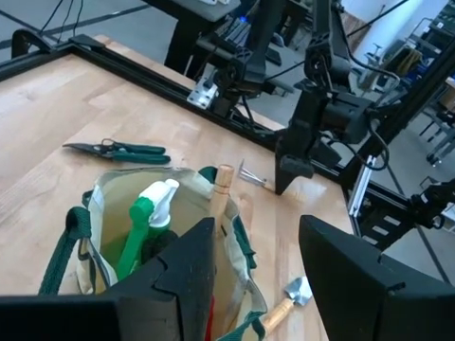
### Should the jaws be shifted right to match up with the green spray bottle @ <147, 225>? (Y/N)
N.

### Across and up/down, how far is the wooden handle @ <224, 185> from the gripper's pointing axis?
0.014 metres left / 0.059 metres down.

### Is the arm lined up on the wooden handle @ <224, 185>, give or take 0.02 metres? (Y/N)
N.

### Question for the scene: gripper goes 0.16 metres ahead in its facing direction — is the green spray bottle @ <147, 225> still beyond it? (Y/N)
N.

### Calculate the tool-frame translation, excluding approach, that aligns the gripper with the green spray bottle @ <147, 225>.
0.072 metres left / 0.063 metres down.

